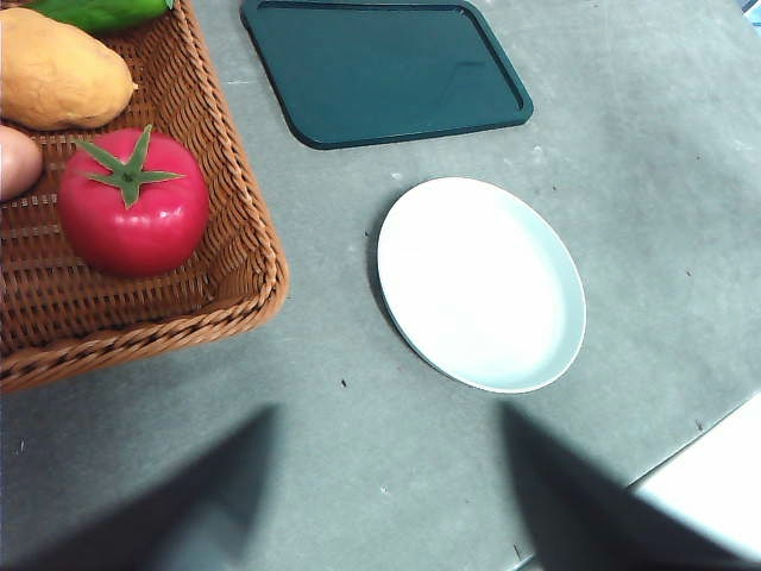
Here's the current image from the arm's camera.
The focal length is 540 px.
Question: Splitting the photo into two halves along a vertical line through the gripper, is the tomato located at 133,218 found in the left or right part?
Answer: Left.

Question: Moving the tomato located at 133,218 the least distance sideways to touch a side border, which border, right or left, would it touch?
Answer: Left.

Question: For someone being photographed and looking back at this camera, is the wicker basket located at 244,256 on their left or right?
Answer: Right.

Question: Which way should the wicker basket located at 244,256 slide to reach the farther side edge of the photo, right or left?
Answer: Right.

